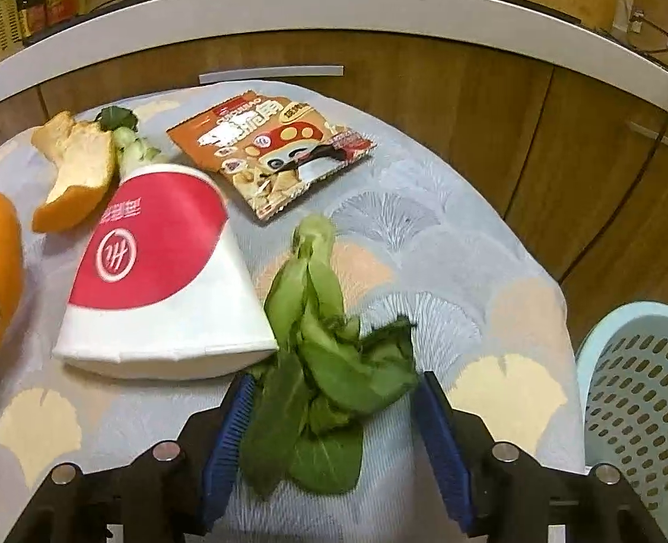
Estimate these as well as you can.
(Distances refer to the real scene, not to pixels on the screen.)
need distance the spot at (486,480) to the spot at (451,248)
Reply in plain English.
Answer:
The Euclidean distance from the spot at (486,480) to the spot at (451,248) measures 11.9 cm.
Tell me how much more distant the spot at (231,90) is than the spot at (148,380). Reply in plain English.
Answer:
Compared with the spot at (148,380), the spot at (231,90) is farther from the lens by 15.9 cm.
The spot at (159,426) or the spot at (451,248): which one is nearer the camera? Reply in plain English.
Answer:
Weighing the spot at (159,426) against the spot at (451,248) for camera distance, the nearer is the spot at (159,426).
